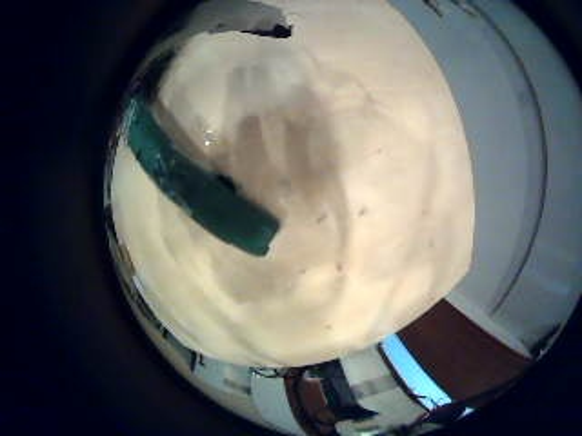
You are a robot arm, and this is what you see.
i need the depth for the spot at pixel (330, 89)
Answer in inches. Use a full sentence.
The depth of the spot at pixel (330, 89) is 4.1 inches.
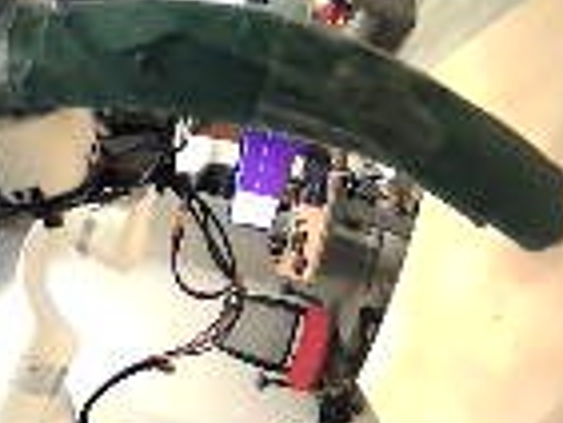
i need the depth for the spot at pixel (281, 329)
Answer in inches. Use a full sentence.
The depth of the spot at pixel (281, 329) is 74.7 inches.
